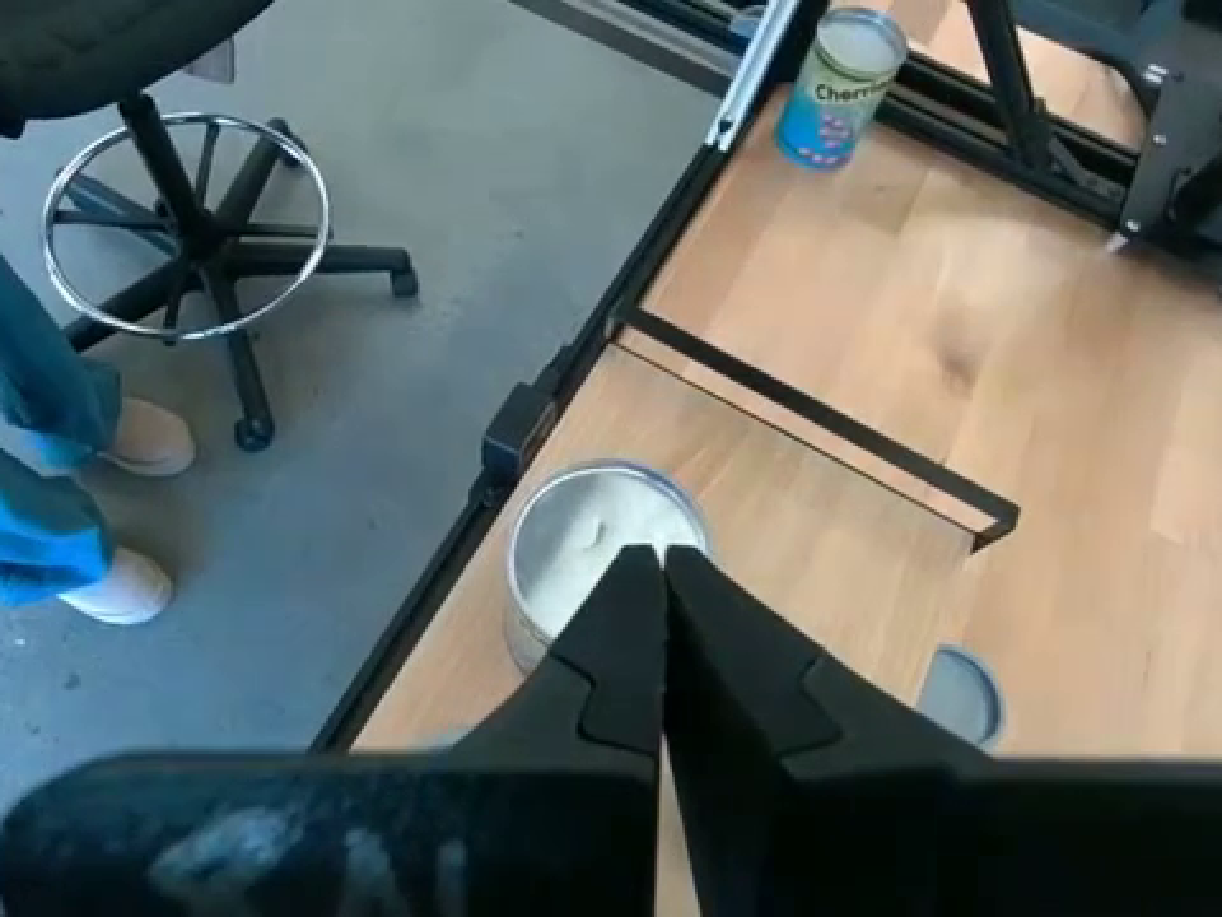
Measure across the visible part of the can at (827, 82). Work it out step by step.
True span ≈ 6.2 cm
Endpoints: (801, 69), (876, 106)
Span in pixels = √((876 - 801)² + (106 - 69)²) = 84 px
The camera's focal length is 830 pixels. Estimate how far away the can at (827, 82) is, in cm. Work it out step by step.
Depth = focal length · true span / span in pixels = 830 · 6.2 / 84 = 61.3 cm
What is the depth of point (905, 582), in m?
0.371
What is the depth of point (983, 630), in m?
0.522
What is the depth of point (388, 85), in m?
1.655
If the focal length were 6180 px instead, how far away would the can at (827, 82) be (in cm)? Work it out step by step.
Depth = focal length · true span / span in pixels = 6180 · 6.2 / 84 = 456.1 cm
